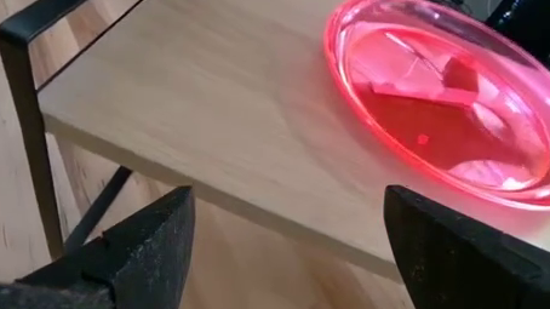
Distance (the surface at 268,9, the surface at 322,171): 114 millimetres.
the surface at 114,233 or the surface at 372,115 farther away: The surface at 372,115.
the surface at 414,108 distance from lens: 203 millimetres.
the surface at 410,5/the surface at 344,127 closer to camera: The surface at 344,127.
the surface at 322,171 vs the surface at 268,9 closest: The surface at 322,171.
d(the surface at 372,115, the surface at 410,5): 110 millimetres.
